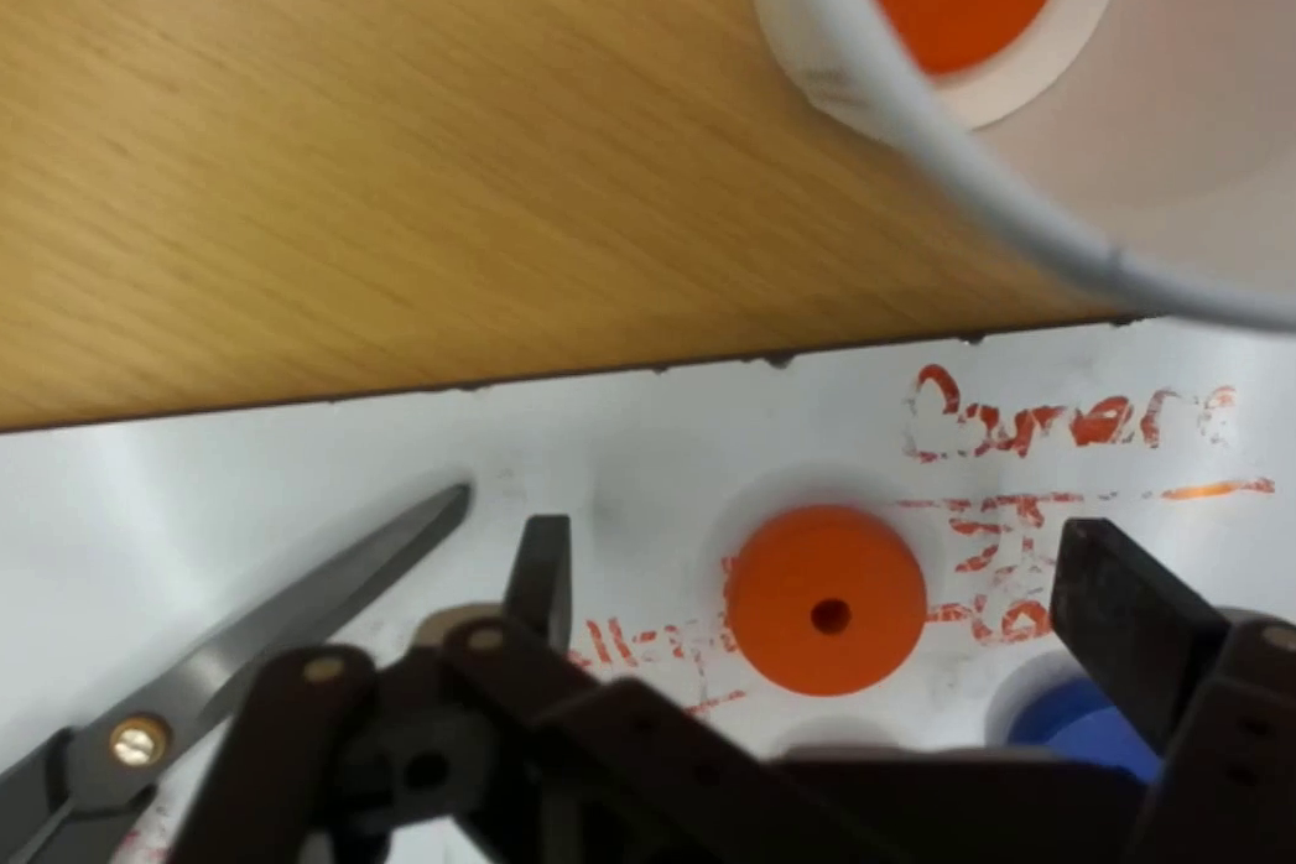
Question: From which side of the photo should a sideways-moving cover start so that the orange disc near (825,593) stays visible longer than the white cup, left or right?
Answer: Right

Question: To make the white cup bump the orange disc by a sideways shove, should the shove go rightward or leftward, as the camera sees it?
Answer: Leftward

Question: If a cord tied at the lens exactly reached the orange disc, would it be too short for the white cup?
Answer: No

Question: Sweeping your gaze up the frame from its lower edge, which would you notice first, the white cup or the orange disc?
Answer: The orange disc

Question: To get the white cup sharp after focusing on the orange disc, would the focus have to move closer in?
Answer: Yes

